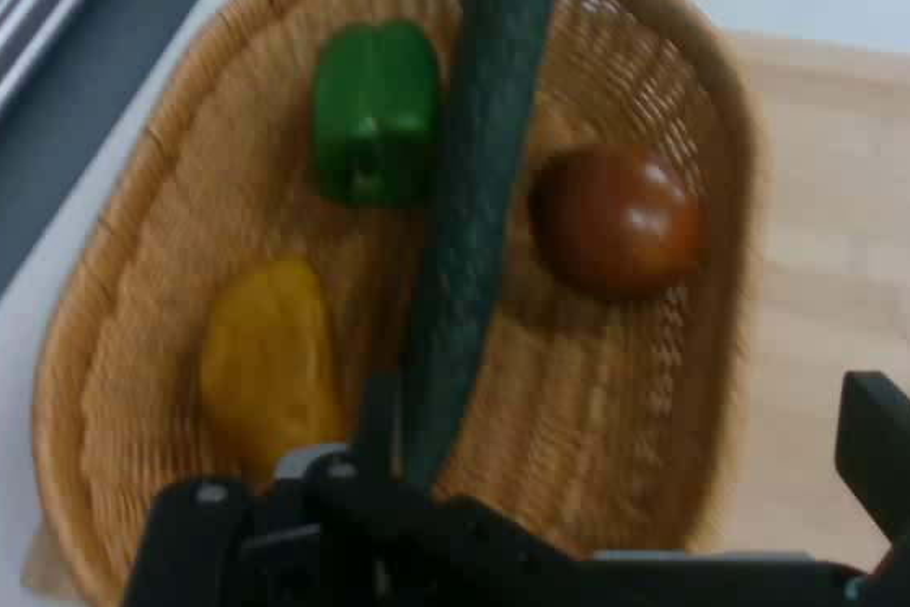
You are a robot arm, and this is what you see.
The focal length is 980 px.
**Question:** Suppose the picture is reflected across a vertical line. Would the tomato at <618, 219> then sit to the left or right of the green pepper at <374, 108>?
A. left B. right
**Answer:** A.

**Question:** To get rid of the tomato at <618, 219> with a single half-width crop, which side should I cut away, right or left?
A. left B. right
**Answer:** B.

